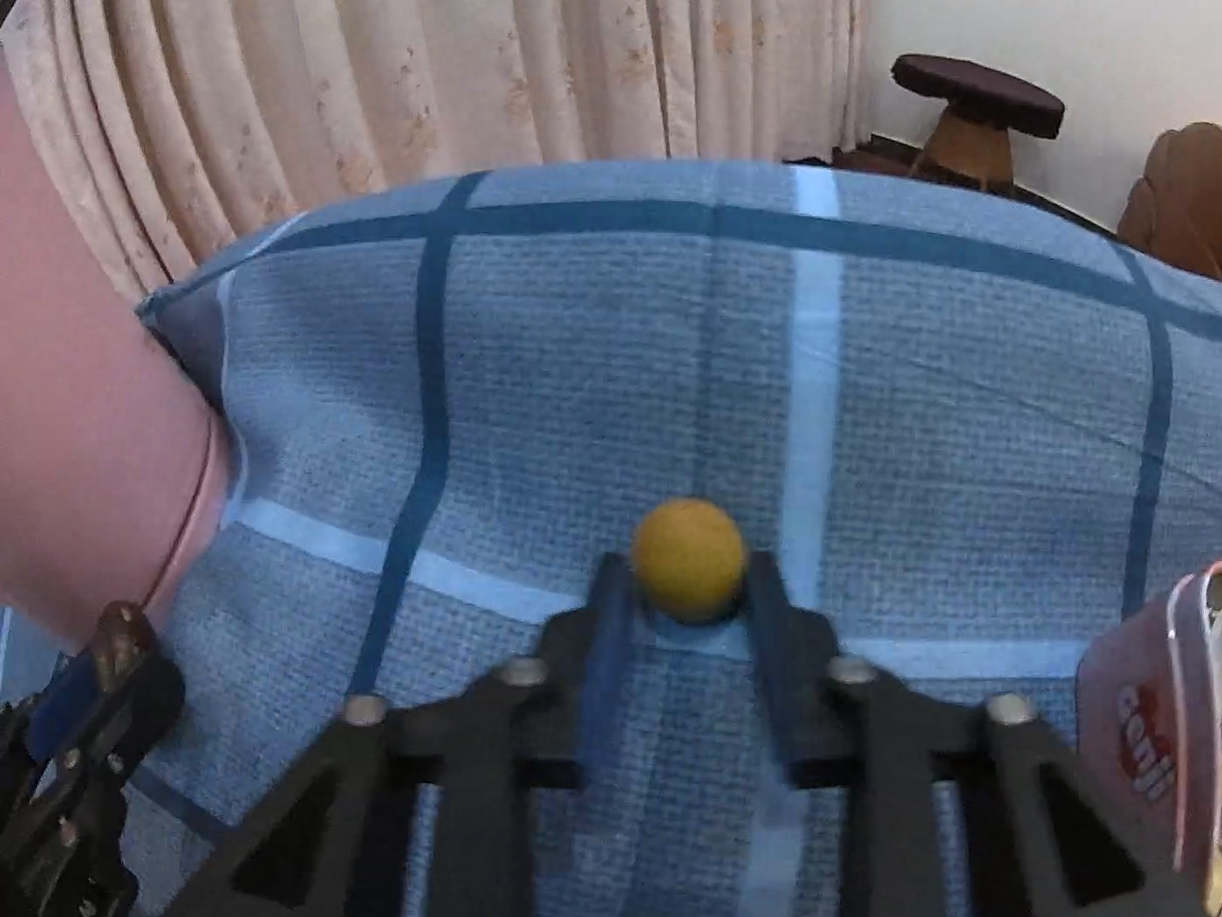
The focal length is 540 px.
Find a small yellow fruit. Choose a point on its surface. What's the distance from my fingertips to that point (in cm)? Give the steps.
Where the fingertips would meet: pixel (685, 584), depth ≈ 12.9 cm
Small yellow fruit: pixel (686, 546), depth ≈ 11.2 cm
Ahead = object depth - fingertip depth = 11.2 - 12.9 = -1.7 cm
Right of the fingertips ≈ 0.0 cm
Down from the fingertips ≈ -1.3 cm
Straight-line distance = √(ahead² + right² + down²) = √((-1.7)² + 0.0² + (-1.3)²) = 2.1 cm
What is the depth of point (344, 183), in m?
0.657
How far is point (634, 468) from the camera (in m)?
0.132
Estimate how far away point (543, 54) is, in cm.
82.8
